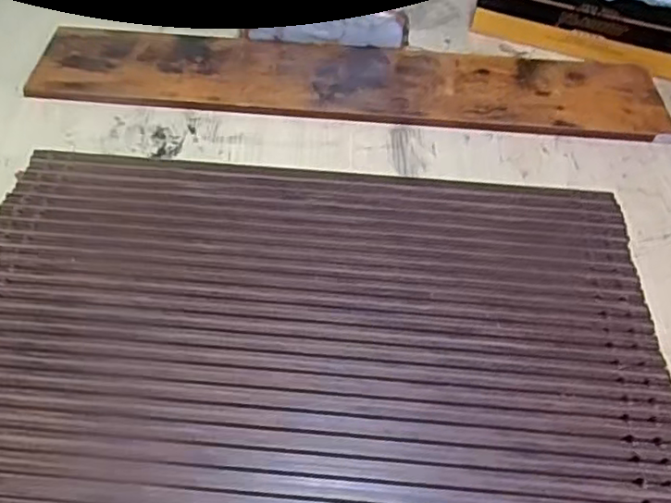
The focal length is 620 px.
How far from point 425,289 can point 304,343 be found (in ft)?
0.380

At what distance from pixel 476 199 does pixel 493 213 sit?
0.022 metres

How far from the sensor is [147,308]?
483 millimetres

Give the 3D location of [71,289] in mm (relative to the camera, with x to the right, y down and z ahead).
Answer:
(-215, 31, 490)

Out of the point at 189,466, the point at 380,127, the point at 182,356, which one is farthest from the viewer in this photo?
the point at 380,127

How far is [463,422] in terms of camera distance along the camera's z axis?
44.4 centimetres

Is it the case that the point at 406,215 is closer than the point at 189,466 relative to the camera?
No

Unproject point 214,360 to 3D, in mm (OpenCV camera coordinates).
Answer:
(-91, 81, 457)

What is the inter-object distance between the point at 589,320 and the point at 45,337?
429mm

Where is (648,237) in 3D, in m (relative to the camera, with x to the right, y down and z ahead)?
(0.313, -0.014, 0.645)

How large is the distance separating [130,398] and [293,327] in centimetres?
13.1

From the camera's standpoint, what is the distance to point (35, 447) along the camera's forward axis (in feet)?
1.325

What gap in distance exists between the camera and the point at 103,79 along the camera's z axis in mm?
729

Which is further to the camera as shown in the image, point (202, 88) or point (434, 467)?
point (202, 88)

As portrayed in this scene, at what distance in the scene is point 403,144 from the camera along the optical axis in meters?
0.708

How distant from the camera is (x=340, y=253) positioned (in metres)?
0.537

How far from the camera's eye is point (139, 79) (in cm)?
73.3

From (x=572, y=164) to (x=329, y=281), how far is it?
0.359 m

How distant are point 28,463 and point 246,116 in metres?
0.447

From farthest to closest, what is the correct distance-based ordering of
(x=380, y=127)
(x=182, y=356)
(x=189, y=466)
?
1. (x=380, y=127)
2. (x=182, y=356)
3. (x=189, y=466)

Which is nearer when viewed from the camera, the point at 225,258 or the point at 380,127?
the point at 225,258

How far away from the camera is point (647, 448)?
0.445 m

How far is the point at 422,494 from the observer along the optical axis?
412 mm
